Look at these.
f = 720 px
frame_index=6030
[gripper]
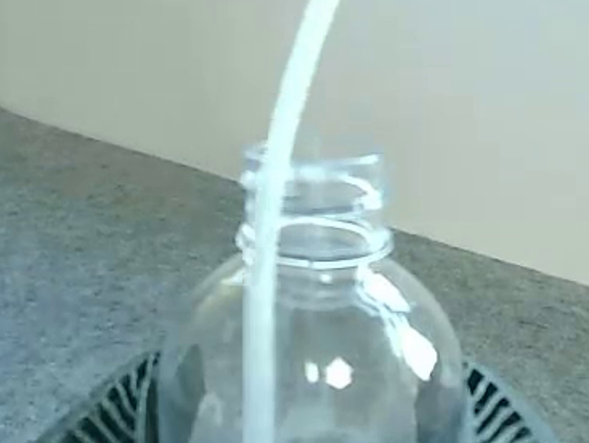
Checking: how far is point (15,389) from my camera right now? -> roughly 12.6 in
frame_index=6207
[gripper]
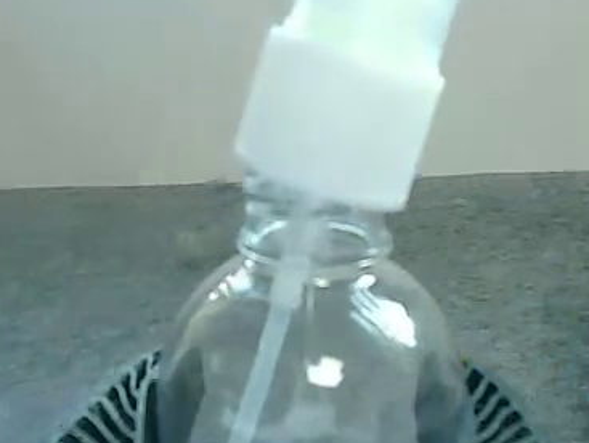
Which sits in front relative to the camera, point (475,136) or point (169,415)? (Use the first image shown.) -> point (169,415)
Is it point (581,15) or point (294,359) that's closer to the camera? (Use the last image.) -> point (294,359)
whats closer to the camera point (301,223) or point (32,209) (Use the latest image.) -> point (301,223)
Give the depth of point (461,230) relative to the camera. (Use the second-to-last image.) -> roughly 18.5 in
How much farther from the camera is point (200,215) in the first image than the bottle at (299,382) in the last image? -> 15.8 in
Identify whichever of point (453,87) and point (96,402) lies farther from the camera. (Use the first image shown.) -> point (453,87)
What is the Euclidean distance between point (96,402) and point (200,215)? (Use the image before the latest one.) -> roughly 15.6 in
